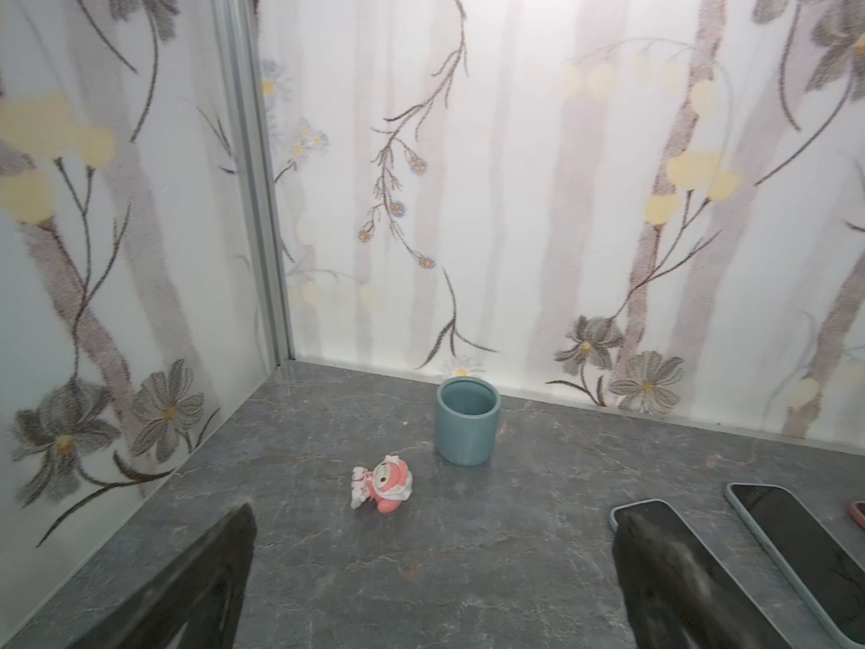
[request] Which way should the camera turn, left or right, for the phone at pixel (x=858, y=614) to leave the frame before whatever is at the centre of the current view does?
[reply] Left
[request] Suppose the camera faces due south. Is the phone on the east or west side of the teal cup?
[reply] West
[request] If each object's y is its pixel distance from the top edge of the image, which is nearer zero, the teal cup or the phone?
[reply] The teal cup
